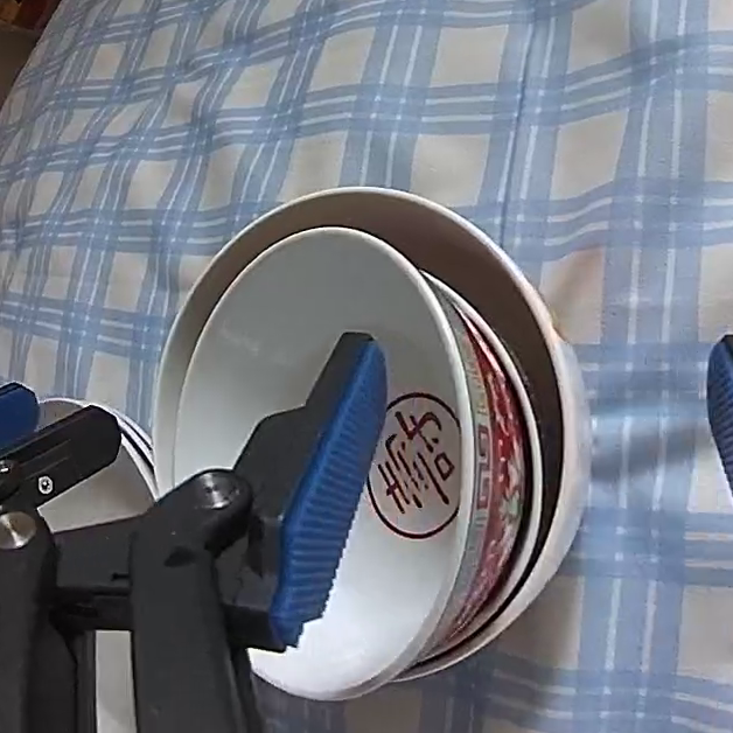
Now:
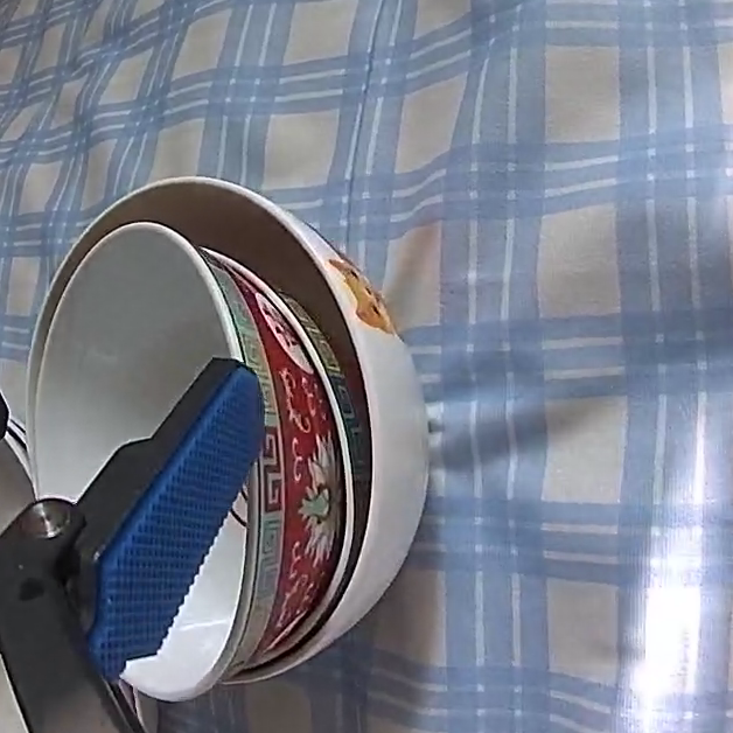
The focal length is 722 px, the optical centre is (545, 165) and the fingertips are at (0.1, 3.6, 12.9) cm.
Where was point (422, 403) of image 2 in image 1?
[589, 417]
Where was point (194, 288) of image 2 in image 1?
[400, 292]
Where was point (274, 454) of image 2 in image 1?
[486, 453]
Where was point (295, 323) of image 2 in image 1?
[488, 331]
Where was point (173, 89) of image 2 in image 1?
[310, 100]
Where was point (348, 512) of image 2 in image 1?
[533, 514]
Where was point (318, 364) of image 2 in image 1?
[511, 371]
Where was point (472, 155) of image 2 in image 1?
[637, 187]
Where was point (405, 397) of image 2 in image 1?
[578, 409]
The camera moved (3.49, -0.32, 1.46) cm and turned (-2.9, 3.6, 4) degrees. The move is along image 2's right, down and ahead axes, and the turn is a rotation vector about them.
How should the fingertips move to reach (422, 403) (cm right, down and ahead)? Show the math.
Same point in image 1: (589, 417)
Lens distortion: small
Corrected for the turn = (589, 417) rotated by (2.9, -3.6, -4) degrees = (559, 374)
Disparity in x = 559 − 422 = 137 px
Pixels from centre = 559 − 545 = 14 px
Depth = (focal length × move right − pixels from centre × move ahead) ÷ disparity = (722 × 3.49 − 14 × 1.46) ÷ 137 = (2519.78 − 20.44) ÷ 137 = 2499.34 ÷ 137 = 18.2 cm
Right of the camera ≈ -3.3 cm
Down from the camera ≈ 6.3 cm
From the fingertips = (right, down, depth) − fingertips = (-3.3, 6.3, 18.2) − (0.1, 3.6, 12.9) = (-3.4, 2.7, 5.3) cm
Between the fingers? no
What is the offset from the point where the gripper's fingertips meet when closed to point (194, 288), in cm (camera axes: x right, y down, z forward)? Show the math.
Same point in image 1: (400, 292)
Lens distortion: too large to triangulate
Depth by eye ≈ 16.5 cm
Right of the camera ≈ -8.9 cm
Down from the camera ≈ 3.1 cm
From the fingertips = (right, down, depth) − fingertips = (-8.9, 3.1, 16.5) − (0.1, 3.6, 12.9) = (-9.0, -0.5, 3.6) cm
Between the fingers? no
